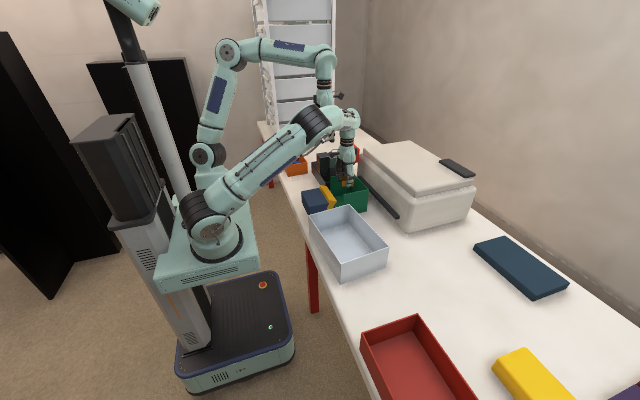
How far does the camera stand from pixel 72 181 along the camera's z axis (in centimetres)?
173.7

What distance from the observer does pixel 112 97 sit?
1.97 m

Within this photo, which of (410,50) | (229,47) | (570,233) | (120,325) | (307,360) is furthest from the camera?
(410,50)

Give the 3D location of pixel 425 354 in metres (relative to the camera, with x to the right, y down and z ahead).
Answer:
(0.297, 0.435, 0.739)

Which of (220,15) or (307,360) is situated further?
(220,15)

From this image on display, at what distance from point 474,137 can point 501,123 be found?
27.9cm

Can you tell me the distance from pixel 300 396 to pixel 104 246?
6.090 ft

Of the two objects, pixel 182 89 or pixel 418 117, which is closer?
pixel 182 89

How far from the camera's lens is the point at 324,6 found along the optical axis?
1655 mm

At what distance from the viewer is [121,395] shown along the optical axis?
1.31 m

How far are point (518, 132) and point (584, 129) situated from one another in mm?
411

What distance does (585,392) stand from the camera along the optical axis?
26.05 inches

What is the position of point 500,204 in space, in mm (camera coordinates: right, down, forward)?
(1567, 39, 2277)

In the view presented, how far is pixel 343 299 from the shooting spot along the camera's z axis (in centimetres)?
89.4

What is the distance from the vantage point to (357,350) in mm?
757

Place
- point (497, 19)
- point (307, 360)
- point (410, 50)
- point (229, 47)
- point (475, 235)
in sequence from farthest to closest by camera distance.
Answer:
point (410, 50), point (497, 19), point (307, 360), point (475, 235), point (229, 47)

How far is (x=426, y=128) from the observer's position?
9.772 ft

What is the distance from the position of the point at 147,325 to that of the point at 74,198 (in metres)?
1.01

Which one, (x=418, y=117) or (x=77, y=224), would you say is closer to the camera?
(x=77, y=224)

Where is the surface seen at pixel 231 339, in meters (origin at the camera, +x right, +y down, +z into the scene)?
(-0.428, 0.675, 1.269)

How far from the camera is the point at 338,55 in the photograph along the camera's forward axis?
12.464 ft

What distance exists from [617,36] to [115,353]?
327.0cm

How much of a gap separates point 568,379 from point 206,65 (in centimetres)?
272.7
